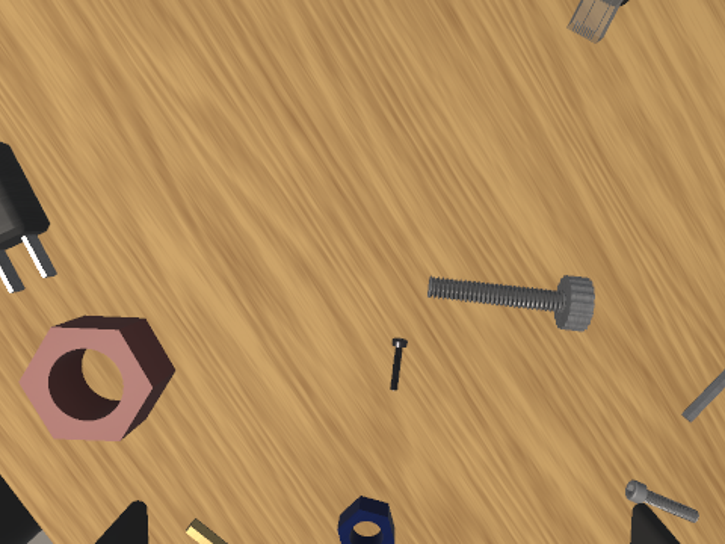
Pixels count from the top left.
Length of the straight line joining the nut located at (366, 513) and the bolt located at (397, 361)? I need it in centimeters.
approximately 5.6 cm

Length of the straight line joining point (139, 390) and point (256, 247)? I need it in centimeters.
approximately 6.2 cm

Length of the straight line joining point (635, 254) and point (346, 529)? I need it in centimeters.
approximately 14.6 cm

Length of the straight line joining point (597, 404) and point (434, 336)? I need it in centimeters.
approximately 6.7 cm

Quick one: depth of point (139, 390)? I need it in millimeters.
approximately 195 mm

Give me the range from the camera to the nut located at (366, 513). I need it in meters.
approximately 0.206 m

